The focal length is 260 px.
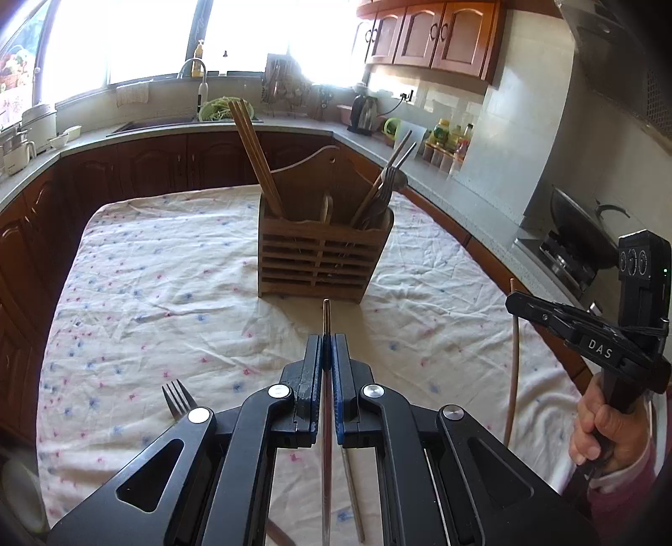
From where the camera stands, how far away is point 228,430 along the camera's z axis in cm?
6.3

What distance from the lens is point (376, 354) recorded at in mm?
298

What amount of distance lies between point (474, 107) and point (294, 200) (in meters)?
1.249

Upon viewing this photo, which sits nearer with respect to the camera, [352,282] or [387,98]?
[352,282]

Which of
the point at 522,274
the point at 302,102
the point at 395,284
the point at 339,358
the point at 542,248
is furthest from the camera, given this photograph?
the point at 302,102

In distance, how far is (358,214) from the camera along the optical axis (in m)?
0.321

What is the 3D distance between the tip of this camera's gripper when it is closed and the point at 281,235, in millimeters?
171

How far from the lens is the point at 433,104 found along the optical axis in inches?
45.79

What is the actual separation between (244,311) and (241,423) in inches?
9.97

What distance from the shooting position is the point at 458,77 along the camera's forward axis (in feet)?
2.563

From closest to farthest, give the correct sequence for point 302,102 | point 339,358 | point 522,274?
point 339,358, point 522,274, point 302,102

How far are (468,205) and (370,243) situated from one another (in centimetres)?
58.0

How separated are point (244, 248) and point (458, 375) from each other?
0.365 m

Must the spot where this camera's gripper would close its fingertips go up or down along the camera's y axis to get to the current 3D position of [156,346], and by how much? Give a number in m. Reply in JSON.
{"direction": "down", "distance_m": 0.044}

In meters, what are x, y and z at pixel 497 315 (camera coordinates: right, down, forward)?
(0.321, 0.073, 0.395)

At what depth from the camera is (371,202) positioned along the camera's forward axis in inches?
12.40

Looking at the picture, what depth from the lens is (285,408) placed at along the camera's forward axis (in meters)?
0.074

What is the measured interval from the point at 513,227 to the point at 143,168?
151.8 centimetres

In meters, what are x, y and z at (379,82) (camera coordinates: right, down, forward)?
(0.430, -1.473, 1.548)

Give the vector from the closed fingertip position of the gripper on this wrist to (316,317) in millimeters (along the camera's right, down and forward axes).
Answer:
(-8, 18, 193)

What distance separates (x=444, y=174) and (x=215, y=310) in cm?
100.6

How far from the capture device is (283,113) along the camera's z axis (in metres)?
1.364

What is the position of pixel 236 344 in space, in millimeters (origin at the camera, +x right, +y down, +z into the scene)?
(-96, 76, 268)

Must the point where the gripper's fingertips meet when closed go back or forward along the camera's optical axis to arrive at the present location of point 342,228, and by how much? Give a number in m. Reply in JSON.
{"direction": "forward", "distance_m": 0.147}

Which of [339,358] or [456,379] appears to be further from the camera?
[456,379]

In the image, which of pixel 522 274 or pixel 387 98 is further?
pixel 387 98

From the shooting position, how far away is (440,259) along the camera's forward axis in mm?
497
